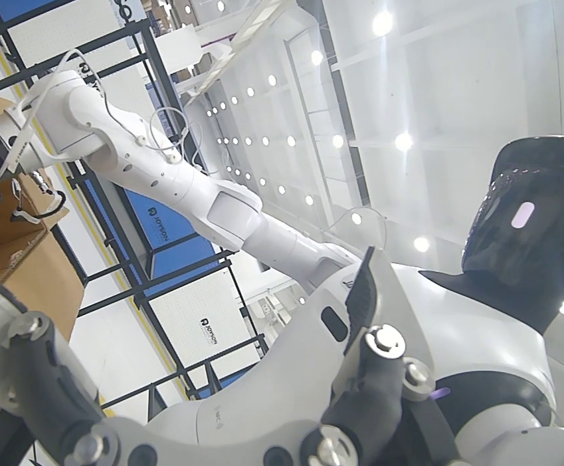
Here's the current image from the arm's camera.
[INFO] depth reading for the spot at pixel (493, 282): 0.50m
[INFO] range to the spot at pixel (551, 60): 4.98m
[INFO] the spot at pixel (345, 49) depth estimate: 5.73m
